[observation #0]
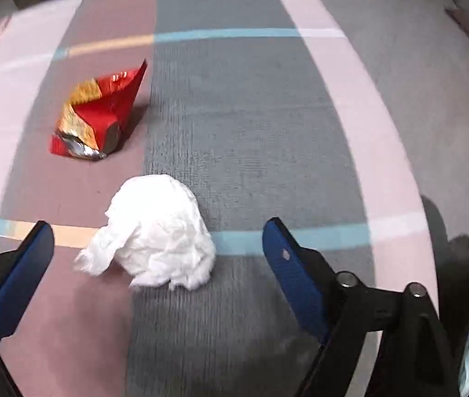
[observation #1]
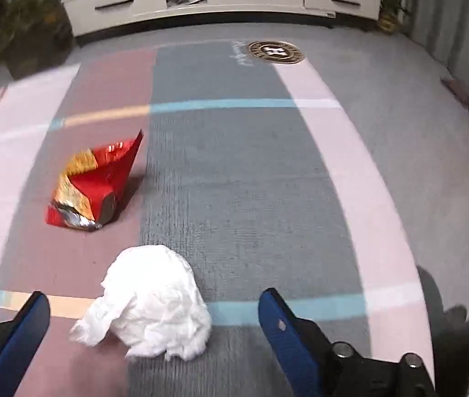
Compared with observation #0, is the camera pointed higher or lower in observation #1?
Higher

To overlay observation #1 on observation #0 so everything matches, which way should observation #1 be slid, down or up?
Up

